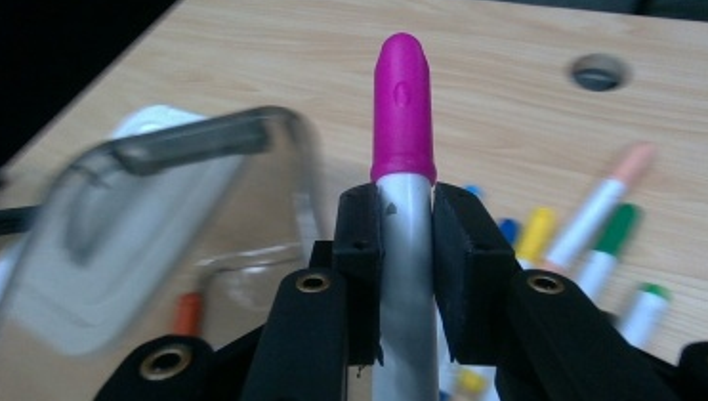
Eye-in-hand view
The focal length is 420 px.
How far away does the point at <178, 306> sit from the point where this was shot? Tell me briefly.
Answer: 315 mm or so.
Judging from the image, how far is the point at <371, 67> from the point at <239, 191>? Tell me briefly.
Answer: approx 187 mm
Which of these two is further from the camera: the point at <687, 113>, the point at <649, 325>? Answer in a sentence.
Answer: I think the point at <687, 113>.
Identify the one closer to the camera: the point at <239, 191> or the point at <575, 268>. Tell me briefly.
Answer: the point at <575, 268>
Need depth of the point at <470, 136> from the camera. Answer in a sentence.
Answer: The point at <470, 136> sits about 357 mm away.
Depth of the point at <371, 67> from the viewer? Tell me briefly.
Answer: 434 mm from the camera.
